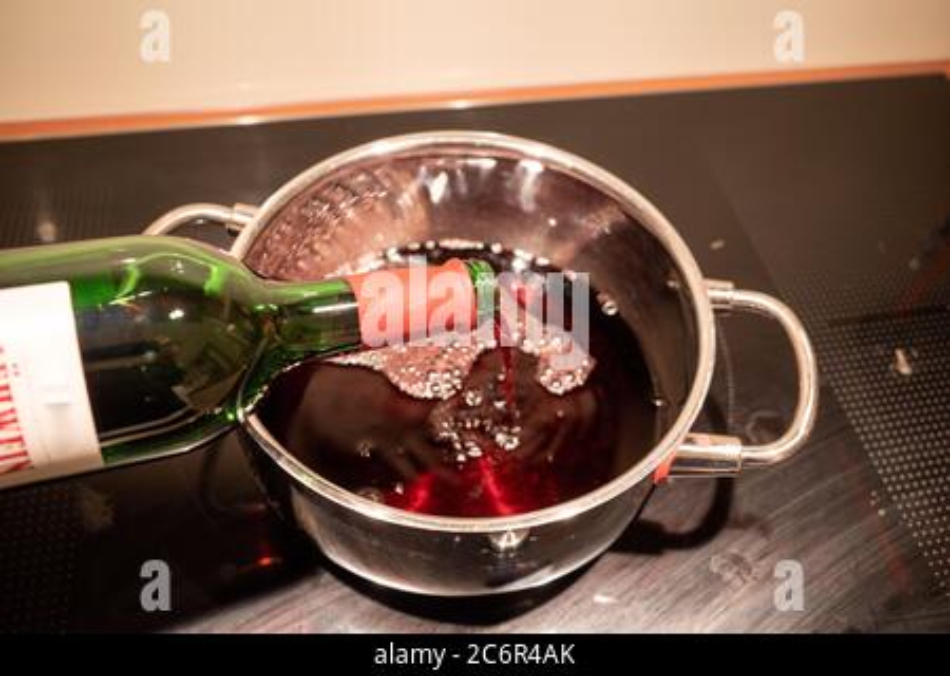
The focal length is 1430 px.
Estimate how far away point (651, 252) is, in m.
0.63
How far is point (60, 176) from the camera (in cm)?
71.8
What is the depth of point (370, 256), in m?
0.67
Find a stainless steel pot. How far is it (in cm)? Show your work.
Position in the image: (541, 227)
Edges: (180, 208), (731, 474)
Size in pixels = √((731 − 180)² + (474 − 208)²) = 612 px
Physical size ≈ 27.0 cm
Depth = focal length × physical size / size in pixels = 1430 × 27.0 / 612 = 63.1 cm
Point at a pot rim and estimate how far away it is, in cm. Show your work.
Position in the image: (560, 165)
Edges: (269, 199), (687, 427)
Size in pixels = √((687 − 269)² + (427 − 199)²) = 476 px
Physical size ≈ 20.9 cm
Depth = focal length × physical size / size in pixels = 1430 × 20.9 / 476 = 62.8 cm
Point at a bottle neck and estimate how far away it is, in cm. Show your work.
Position in the image: (313, 317)
Edges: (269, 313), (357, 320)
Size in pixels = √((357 − 269)² + (320 − 313)²) = 88 px
Physical size ≈ 3.4 cm
Depth = focal length × physical size / size in pixels = 1430 × 3.4 / 88 = 55.2 cm
